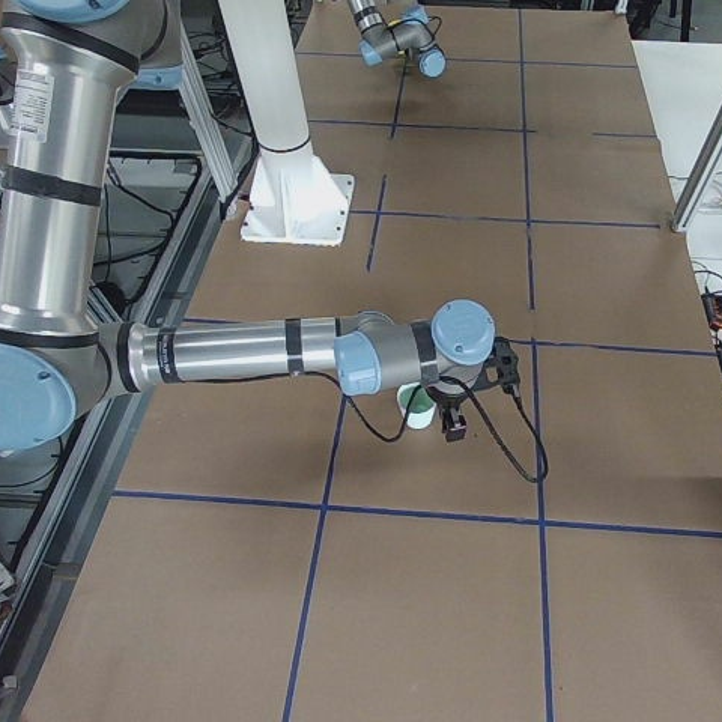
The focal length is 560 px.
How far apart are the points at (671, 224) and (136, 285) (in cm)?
203.7
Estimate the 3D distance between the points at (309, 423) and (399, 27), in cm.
123.8
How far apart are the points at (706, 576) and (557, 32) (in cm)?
192.7
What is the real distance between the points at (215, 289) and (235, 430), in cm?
38.9
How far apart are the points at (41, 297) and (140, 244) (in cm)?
209.4
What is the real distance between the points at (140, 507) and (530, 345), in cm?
84.1
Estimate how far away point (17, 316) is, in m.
0.553
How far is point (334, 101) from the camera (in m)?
1.787
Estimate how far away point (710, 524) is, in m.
1.006
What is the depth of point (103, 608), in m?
0.927
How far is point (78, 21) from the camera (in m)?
0.507
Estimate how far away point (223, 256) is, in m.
1.388
